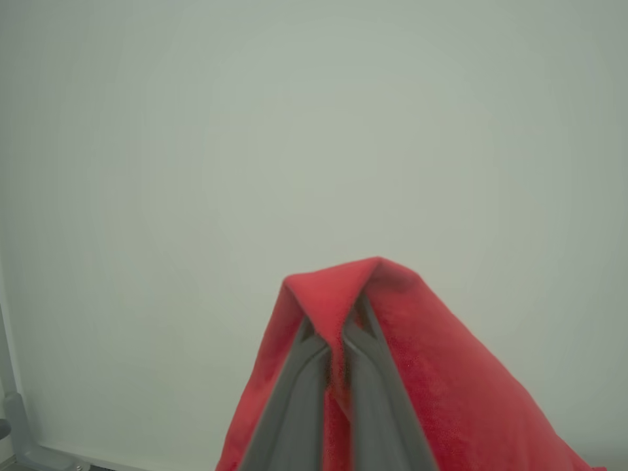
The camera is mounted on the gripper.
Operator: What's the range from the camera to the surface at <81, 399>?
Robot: Roughly 81.1 cm.
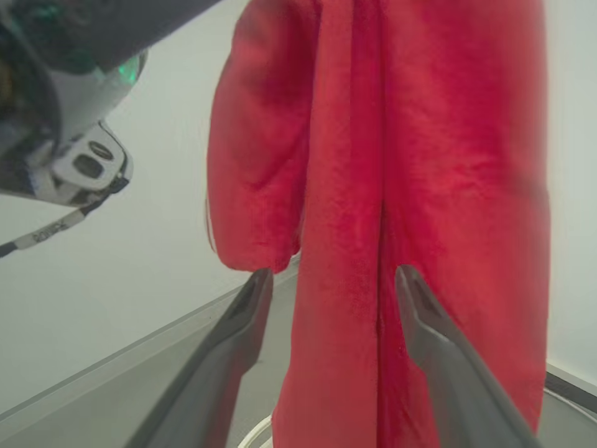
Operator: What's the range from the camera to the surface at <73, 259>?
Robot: Roughly 65.7 cm.
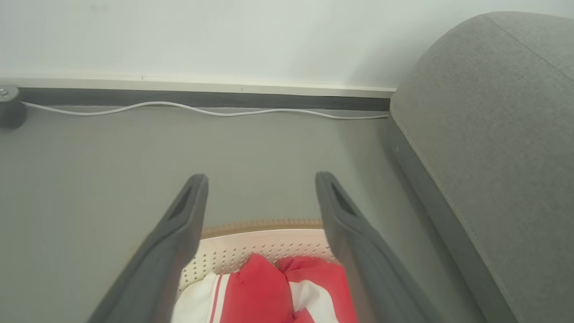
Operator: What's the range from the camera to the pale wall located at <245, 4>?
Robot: Roughly 48.8 cm.
